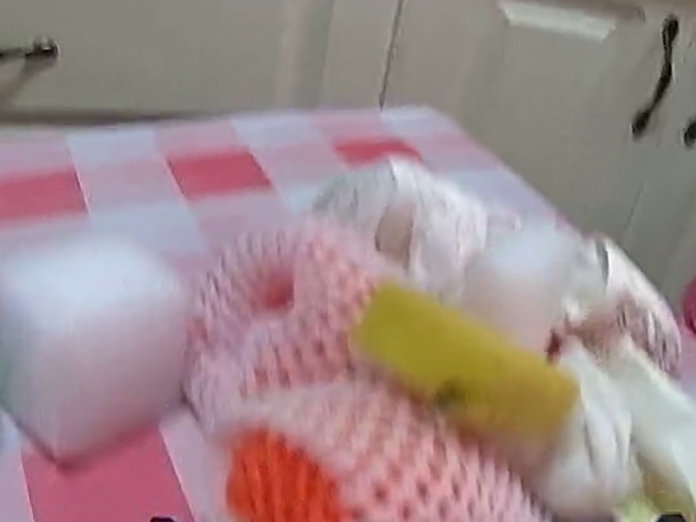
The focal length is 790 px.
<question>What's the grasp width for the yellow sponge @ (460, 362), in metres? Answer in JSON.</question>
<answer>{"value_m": 0.029}</answer>
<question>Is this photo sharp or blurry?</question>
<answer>Quite blurry, especially in the foreground.</answer>
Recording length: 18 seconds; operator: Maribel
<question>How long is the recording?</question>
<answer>18 seconds</answer>
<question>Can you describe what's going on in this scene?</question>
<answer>A table with a red, pink and white checked covering is cluttered with pink foam netting, crumpled whitish plastic, pale blocks and a yellow rectangular piece. Something bright orange-red shows at the bottom. Behind the table are cream cabinets with dark handles.</answer>
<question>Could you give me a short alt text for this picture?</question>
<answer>Pink foam netting, crumpled plastic and blocky items lie on a red and white checked table.</answer>
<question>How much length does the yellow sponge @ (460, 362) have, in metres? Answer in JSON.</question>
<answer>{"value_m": 0.075}</answer>
